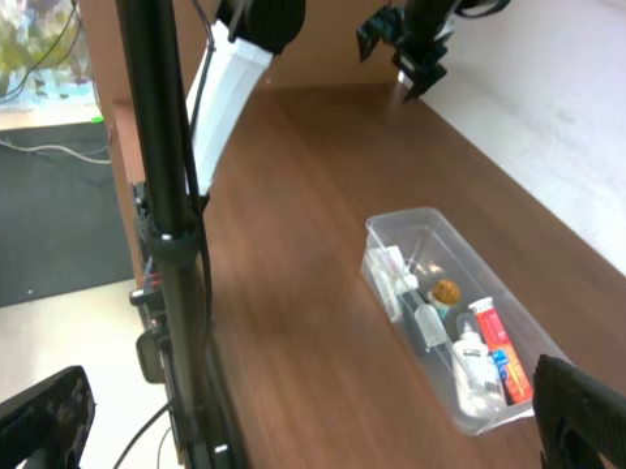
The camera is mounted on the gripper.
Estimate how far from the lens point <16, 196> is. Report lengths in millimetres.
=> Close to 1919 millimetres.
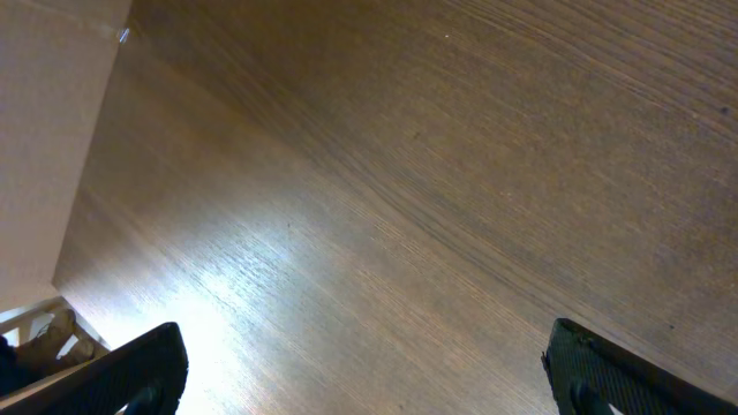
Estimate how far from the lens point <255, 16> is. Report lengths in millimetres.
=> Close to 361 millimetres.
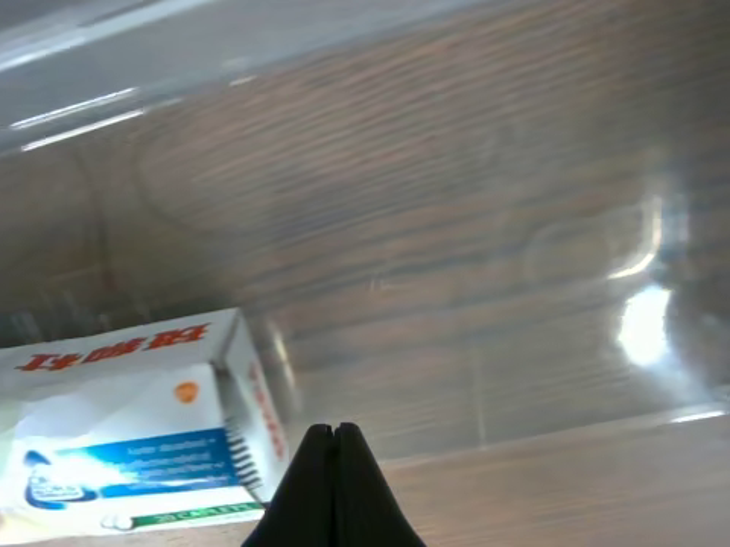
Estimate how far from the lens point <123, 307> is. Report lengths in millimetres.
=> Close to 129 millimetres.
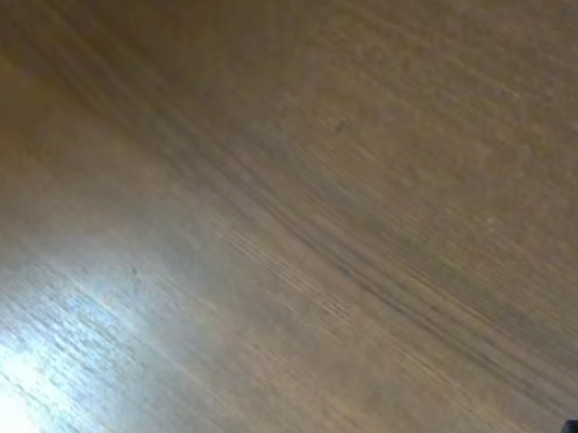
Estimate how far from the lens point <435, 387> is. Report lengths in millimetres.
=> Close to 309 millimetres.
